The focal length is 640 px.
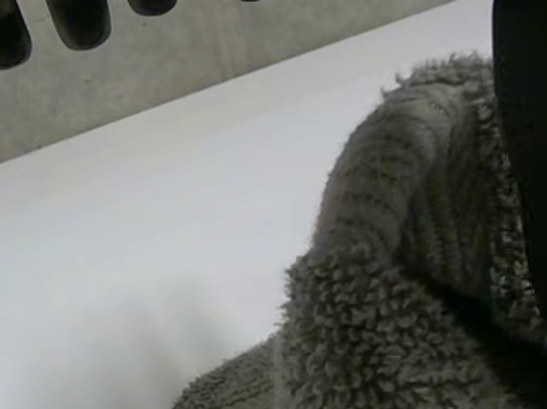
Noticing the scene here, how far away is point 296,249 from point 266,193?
0.280 feet

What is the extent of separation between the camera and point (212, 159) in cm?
51.7

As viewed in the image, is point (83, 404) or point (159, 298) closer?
point (83, 404)

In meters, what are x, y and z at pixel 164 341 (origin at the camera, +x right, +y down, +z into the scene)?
(-0.054, 0.068, 0.312)

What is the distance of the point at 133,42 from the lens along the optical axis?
2.264ft

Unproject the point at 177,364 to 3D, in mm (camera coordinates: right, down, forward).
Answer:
(-45, 75, 293)

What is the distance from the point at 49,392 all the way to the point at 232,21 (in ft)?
1.726

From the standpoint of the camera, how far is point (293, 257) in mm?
352

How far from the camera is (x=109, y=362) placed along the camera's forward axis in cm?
30.7

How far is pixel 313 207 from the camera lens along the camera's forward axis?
1.307ft

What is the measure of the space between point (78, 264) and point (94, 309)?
0.063m

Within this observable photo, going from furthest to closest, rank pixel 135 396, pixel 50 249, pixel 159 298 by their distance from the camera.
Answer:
pixel 50 249, pixel 159 298, pixel 135 396

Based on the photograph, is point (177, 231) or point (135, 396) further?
point (177, 231)

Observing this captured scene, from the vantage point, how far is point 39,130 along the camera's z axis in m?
0.677

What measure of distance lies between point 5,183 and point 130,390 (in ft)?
1.242

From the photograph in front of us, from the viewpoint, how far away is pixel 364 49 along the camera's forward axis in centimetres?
71.6

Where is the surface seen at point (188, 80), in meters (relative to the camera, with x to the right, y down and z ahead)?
(-0.096, -0.141, 0.727)

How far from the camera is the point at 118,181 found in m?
0.524

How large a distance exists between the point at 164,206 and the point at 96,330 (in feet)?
0.455

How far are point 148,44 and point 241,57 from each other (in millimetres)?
111

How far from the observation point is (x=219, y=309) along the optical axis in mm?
324

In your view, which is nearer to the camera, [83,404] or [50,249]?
[83,404]

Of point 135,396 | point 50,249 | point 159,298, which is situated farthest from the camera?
point 50,249
